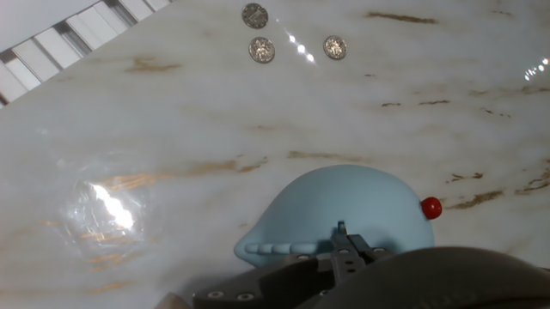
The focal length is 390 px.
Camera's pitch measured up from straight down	21°
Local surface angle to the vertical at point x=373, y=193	58°
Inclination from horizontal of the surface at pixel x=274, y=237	77°
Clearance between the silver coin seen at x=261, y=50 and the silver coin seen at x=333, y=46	5.2 cm
